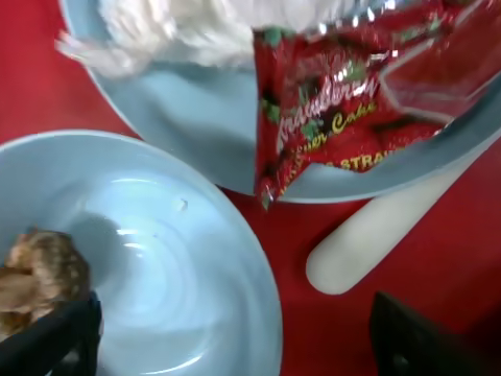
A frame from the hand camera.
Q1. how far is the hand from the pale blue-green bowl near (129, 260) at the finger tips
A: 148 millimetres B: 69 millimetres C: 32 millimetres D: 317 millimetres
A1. B

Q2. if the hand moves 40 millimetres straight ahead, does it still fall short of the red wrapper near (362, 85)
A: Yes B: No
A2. A

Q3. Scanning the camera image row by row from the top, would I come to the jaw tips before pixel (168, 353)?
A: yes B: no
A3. A

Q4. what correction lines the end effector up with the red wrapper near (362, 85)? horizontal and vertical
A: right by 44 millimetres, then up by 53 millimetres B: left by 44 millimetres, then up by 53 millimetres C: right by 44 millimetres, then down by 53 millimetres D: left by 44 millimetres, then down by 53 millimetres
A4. A

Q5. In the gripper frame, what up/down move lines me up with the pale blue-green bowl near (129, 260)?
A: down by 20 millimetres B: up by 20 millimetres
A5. A

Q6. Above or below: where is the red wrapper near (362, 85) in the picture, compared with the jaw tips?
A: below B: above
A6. B

